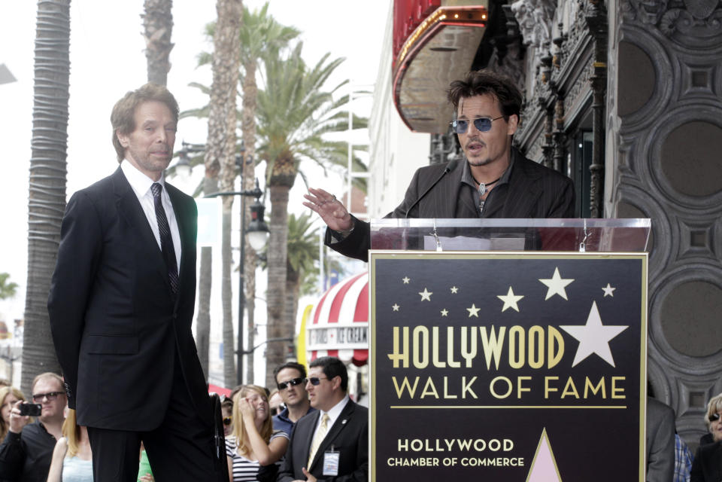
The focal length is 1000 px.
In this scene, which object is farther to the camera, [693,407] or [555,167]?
[555,167]

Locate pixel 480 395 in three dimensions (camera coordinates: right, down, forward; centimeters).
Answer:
(37, 48, 311)

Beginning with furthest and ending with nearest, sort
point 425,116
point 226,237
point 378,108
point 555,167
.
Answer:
point 378,108 > point 226,237 > point 425,116 > point 555,167

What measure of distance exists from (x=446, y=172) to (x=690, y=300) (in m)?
2.95

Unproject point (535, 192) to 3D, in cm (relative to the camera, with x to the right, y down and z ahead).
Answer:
(69, -19, 395)

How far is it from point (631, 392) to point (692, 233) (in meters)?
3.70

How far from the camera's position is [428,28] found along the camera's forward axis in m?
11.6

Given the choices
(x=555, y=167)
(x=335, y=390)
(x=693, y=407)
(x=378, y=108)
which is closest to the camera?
(x=693, y=407)

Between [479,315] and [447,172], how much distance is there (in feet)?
3.88

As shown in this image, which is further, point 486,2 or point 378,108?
point 378,108

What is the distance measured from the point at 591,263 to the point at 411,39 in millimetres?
9721

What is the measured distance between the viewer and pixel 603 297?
10.3ft

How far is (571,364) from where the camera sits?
312cm

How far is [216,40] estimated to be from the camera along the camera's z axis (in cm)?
2523

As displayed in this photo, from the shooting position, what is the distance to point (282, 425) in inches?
376

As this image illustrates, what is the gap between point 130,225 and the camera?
412 centimetres

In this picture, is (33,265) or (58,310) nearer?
(58,310)

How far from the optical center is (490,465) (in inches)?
122

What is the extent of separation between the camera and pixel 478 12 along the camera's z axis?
1116cm

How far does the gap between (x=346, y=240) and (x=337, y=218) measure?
4.9 inches

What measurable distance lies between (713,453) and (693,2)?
2914 mm

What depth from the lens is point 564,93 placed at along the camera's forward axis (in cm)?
975

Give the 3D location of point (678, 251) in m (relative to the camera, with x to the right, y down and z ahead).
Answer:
(2.08, 0.07, 6.51)
